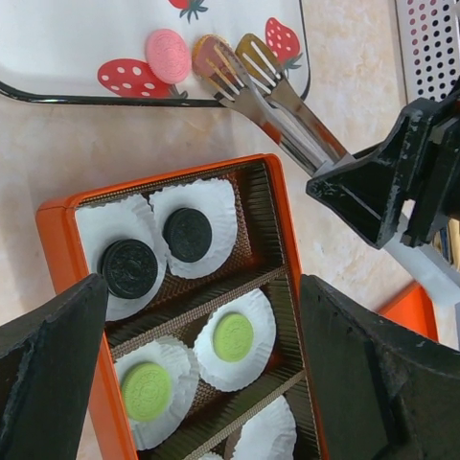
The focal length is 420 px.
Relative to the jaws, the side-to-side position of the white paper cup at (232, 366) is 29 mm right.
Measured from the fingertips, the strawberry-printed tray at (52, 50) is 235 mm away.
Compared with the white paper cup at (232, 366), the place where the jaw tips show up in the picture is higher.
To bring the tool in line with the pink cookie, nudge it left.
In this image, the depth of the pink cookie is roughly 355 mm.
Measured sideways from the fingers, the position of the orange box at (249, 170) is 44 mm right.
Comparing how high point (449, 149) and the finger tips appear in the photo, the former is higher.
